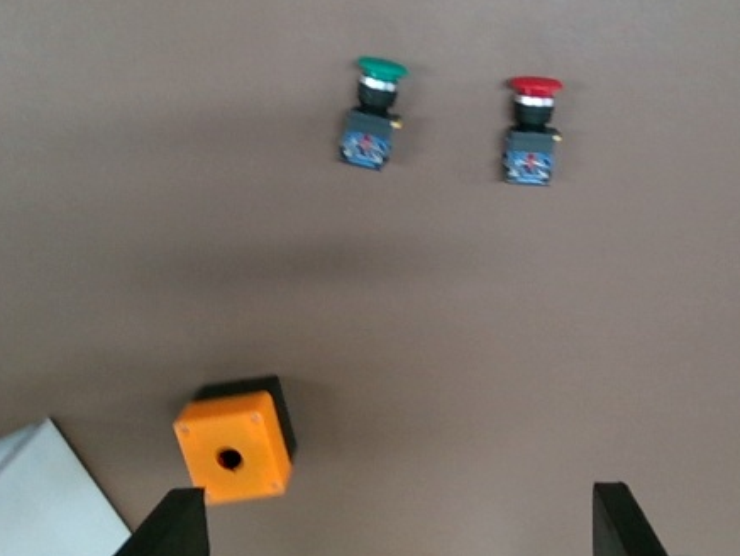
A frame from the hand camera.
Does moving the red button seen at (529, 85) leftward, as the camera sees it, eat into the gap between it and the green button seen at (381, 68)? yes
With the camera turning rightward, would whatever is at the centre of the current view leave the shot earlier or later than the red button seen at (529, 85)? earlier
